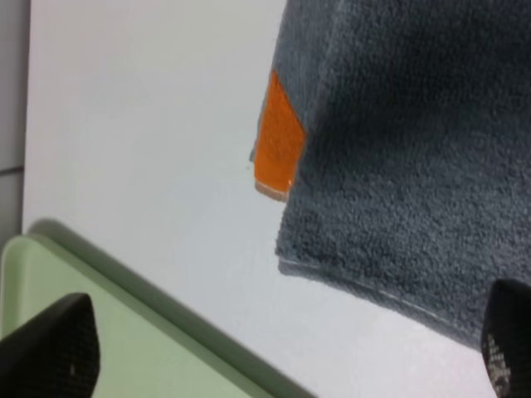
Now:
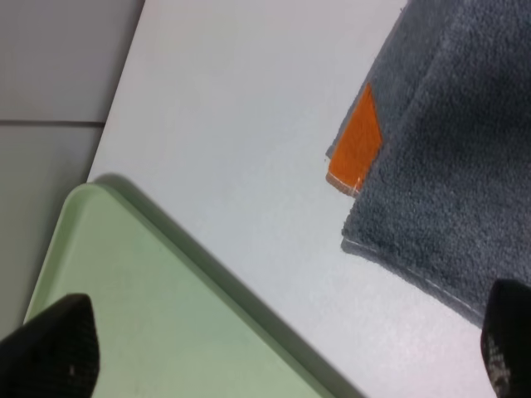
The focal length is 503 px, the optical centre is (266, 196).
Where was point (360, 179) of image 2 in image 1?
[291, 182]
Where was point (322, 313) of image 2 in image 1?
[286, 339]
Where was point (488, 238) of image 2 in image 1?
[442, 228]
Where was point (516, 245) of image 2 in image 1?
[477, 232]
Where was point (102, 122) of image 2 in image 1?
[20, 165]
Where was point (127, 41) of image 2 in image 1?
[22, 72]
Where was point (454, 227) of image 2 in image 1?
[401, 222]
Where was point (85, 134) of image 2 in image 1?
[7, 183]
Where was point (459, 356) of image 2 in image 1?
[443, 368]
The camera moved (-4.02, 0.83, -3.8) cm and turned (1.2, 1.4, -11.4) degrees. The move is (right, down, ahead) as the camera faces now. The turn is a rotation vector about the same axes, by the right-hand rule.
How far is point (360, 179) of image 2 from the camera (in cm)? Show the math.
Same point in image 1: (291, 182)
Lens distortion: small
With the camera's turn undone = (291, 182) rotated by (-1.2, -1.4, 11.4) degrees = (280, 196)
Parallax in x = 280 - 360 = -80 px
Pixels from centre = 280 - 266 = 14 px
Depth = (focal length × move right - pixels from centre × move ahead) / parallax = (503 × (-4.02) - 14 × (-3.8)) / (-80) = (-2022.06 - (-53.2)) / (-80) = -1968.86 / (-80) = 24.6 cm
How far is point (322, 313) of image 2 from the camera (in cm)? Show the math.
Same point in image 1: (286, 339)
Lens distortion: small
With the camera's turn undone = (286, 339) rotated by (-1.2, -1.4, 11.4) degrees = (244, 350)
Parallax in x = 244 - 322 = -78 px
Pixels from centre = 244 - 266 = -22 px
Depth = (focal length × move right - pixels from centre × move ahead) / parallax = (503 × (-4.02) - (-22) × (-3.8)) / (-78) = (-2022.06 - 83.6) / (-78) = -2105.66 / (-78) = 27.0 cm
